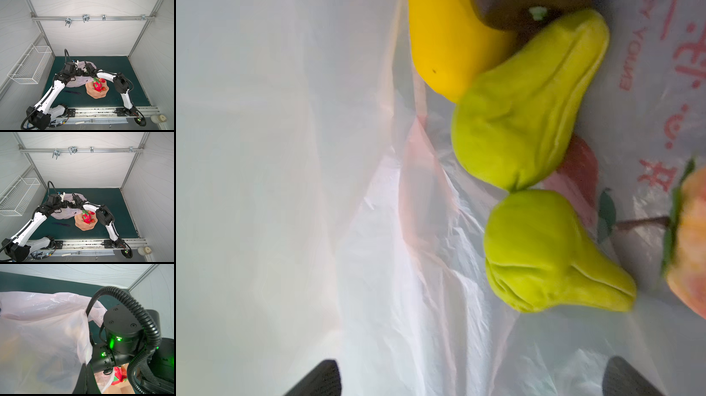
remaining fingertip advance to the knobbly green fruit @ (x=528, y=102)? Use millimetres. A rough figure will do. 64
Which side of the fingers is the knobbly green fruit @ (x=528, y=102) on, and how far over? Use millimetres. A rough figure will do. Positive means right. 27
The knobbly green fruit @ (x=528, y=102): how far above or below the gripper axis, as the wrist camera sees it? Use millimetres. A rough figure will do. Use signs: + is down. -72
